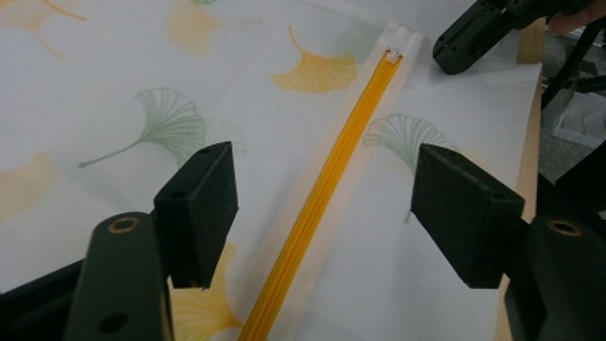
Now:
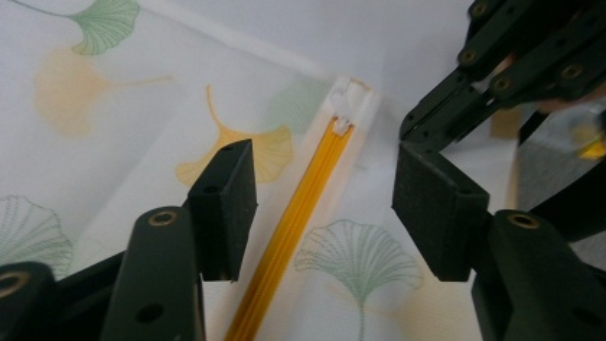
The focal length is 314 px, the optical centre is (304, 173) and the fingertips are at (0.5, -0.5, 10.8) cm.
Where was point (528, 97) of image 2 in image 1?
[539, 13]
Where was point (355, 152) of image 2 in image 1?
[404, 74]
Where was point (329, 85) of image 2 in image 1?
[382, 29]
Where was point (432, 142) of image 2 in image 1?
[458, 57]
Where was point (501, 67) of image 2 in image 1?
out of view
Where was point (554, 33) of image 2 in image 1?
out of view
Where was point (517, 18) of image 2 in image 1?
out of view
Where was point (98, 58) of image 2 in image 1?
[210, 6]
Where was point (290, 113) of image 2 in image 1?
[354, 46]
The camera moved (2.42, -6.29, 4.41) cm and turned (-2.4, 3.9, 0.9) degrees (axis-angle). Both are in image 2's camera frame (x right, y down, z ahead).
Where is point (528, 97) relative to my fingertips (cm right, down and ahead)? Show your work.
In image 1: (539, 13)
Lens distortion: small
Without the rotation = (539, 13) rotated by (2.4, -3.9, -0.9) degrees = (509, 1)
Shift in y = 1 − 97 = -96 px
Pixels from centre = 1 − 173 = -172 px
Depth = (focal length × move down − pixels from centre × move ahead) ÷ shift = (314 × (-6.29) − (-172) × 4.41) ÷ (-96) = (-1975.06 − (-758.52)) ÷ (-96) = -1216.54 ÷ (-96) = 12.7 cm
Right of the camera = (x − centre x) × depth ÷ focal length = (528 − 304) × 12.7 ÷ 314 = 9.1 cm
Down from the camera = (y − centre y) × depth ÷ focal length = (97 − 173) × 12.7 ÷ 314 = -3.1 cm
From the fingertips = (right, down, depth) − fingertips = (9.1, -3.1, 12.7) − (0.5, -0.5, 10.8) = (8.6, -2.6, 1.9) cm
Between the fingers? no
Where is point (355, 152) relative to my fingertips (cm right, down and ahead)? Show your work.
In image 1: (404, 74)
Lens distortion: small
Without the rotation = (404, 74) rotated by (2.4, -3.9, -0.9) degrees = (381, 60)
Shift in y = 60 − 152 = -92 px
Pixels from centre = 60 − 173 = -113 px
Depth = (focal length × move down − pixels from centre × move ahead) ÷ shift = (314 × (-6.29) − (-113) × 4.41) ÷ (-92) = (-1975.06 − (-498.33)) ÷ (-92) = -1476.73 ÷ (-92) = 16.1 cm
Right of the camera = (x − centre x) × depth ÷ focal length = (355 − 304) × 16.1 ÷ 314 = 2.6 cm
Down from the camera = (y − centre y) × depth ÷ focal length = (152 − 173) × 16.1 ÷ 314 = -1.1 cm
From the fingertips = (right, down, depth) − fingertips = (2.6, -1.1, 16.1) − (0.5, -0.5, 10.8) = (2.1, -0.6, 5.3) cm
Between the fingers? no
